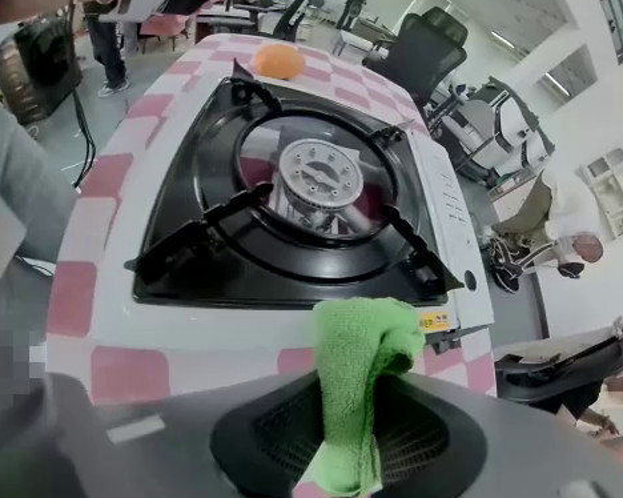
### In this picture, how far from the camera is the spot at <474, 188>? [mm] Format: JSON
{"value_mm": 1890}

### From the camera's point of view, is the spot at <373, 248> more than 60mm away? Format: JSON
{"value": true}

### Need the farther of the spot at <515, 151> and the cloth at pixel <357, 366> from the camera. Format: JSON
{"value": "spot at <515, 151>"}

